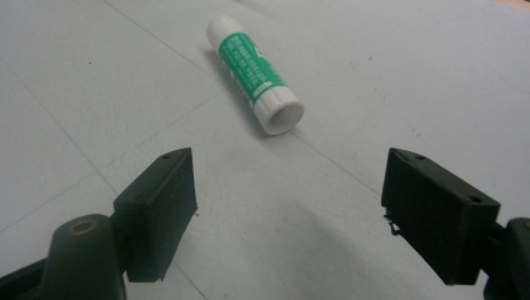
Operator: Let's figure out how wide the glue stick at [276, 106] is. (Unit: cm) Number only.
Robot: 2.2
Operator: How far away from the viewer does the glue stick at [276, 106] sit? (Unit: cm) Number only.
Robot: 14.5
